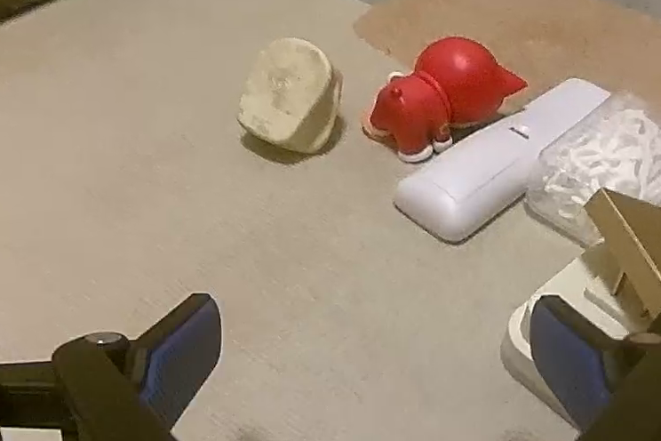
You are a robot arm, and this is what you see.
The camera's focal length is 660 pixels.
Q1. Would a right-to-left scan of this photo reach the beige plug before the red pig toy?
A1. no

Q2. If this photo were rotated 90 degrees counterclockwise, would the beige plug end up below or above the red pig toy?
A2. below

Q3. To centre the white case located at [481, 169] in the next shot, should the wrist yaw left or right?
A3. right

